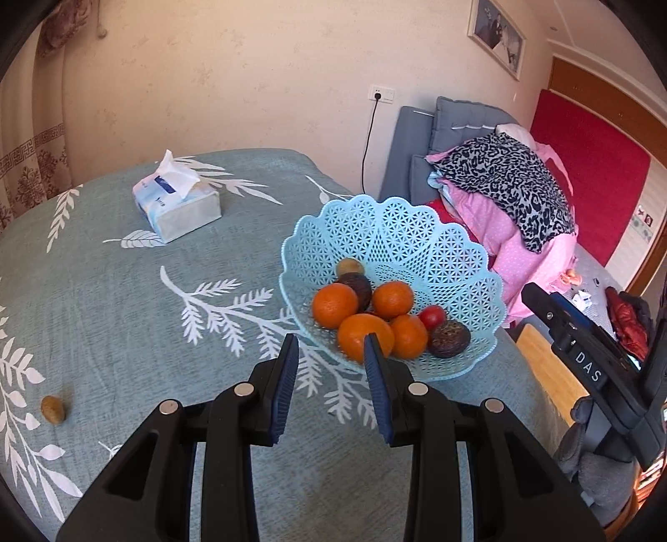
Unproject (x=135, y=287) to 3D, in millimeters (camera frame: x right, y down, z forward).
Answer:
(-206, 13, 213)

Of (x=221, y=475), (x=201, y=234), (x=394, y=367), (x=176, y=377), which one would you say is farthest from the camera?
(x=201, y=234)

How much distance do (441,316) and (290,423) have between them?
0.161 meters

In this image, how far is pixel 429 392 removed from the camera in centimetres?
7.1

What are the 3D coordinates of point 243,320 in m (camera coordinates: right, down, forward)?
(-0.078, 0.040, 0.219)

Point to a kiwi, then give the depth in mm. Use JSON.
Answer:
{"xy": [349, 266], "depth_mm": 255}

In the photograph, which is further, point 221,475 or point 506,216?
point 506,216

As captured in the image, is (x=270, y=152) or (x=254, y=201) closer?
(x=254, y=201)

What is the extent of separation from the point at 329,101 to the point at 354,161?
0.401 m

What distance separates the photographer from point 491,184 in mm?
1035

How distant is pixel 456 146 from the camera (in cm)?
128.2

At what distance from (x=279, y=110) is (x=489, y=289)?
1.118 metres

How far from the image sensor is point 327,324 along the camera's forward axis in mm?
197

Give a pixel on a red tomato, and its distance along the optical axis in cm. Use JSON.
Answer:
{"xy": [432, 317], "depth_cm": 22.2}

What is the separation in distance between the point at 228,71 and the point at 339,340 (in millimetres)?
1101

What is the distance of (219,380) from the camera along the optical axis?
0.573 feet

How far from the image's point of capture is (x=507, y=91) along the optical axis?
1553 millimetres

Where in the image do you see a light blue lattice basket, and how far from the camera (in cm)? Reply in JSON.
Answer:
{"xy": [396, 234], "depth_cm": 29.8}

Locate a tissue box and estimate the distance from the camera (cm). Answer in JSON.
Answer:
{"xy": [177, 204], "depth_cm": 25.6}

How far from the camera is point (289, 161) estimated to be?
466 millimetres

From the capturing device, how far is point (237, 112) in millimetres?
873

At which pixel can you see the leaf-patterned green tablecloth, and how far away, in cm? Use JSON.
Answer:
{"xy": [125, 292], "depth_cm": 20.6}
